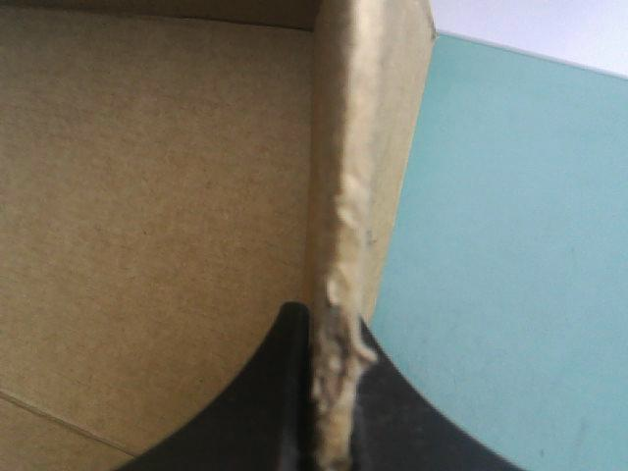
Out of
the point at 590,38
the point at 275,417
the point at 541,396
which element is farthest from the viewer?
the point at 590,38

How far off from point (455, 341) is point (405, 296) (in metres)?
0.054

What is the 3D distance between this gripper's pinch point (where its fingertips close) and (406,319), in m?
0.304

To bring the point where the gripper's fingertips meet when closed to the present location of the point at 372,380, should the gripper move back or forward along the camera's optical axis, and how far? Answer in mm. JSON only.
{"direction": "back", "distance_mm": 38}

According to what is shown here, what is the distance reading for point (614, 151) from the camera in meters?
0.458

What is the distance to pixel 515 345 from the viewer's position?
39.2cm

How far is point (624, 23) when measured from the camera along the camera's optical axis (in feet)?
1.723

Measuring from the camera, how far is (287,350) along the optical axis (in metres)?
0.094

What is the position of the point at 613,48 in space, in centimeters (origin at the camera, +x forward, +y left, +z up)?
(51.2, -31.5, 17.2)

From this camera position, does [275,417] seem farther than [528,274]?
No

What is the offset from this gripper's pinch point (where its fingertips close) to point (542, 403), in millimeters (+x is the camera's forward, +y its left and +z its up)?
(250, -173, -113)

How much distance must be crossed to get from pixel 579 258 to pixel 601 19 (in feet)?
0.944

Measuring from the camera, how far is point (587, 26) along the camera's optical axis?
1.730 feet

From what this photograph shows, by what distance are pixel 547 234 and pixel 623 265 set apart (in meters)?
0.063

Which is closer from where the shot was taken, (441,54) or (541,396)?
(541,396)

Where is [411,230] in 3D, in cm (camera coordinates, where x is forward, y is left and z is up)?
(44.7, -9.1, -1.6)

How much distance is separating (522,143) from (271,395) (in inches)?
17.97

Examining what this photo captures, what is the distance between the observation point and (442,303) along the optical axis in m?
0.414

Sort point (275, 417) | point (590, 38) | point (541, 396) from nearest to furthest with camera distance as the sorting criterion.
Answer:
point (275, 417), point (541, 396), point (590, 38)

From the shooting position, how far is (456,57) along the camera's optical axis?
532mm

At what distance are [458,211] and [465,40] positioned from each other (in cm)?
21.2

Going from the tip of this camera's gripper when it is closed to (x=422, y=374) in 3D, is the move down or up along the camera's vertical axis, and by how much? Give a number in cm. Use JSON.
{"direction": "down", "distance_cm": 9.7}

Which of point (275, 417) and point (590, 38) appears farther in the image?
point (590, 38)

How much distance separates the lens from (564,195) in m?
0.444

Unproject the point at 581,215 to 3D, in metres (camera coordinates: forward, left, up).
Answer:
(0.434, -0.238, -0.002)

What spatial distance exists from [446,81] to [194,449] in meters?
0.511

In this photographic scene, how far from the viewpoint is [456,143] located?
1.584 ft
